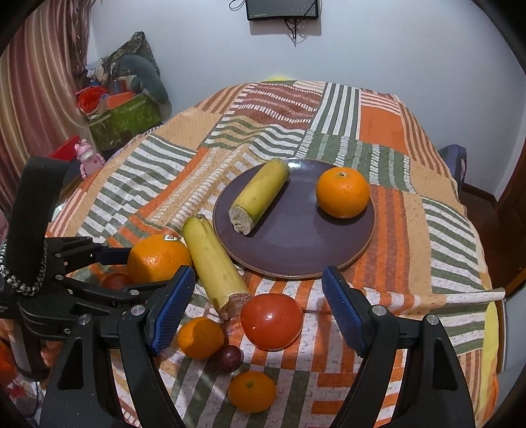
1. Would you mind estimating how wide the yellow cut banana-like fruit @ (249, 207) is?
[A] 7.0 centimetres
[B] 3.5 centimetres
[B]
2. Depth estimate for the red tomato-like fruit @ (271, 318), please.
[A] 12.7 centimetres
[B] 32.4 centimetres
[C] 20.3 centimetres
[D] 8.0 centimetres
[A]
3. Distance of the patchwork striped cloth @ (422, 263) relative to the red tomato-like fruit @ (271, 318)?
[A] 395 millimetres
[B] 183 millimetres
[B]
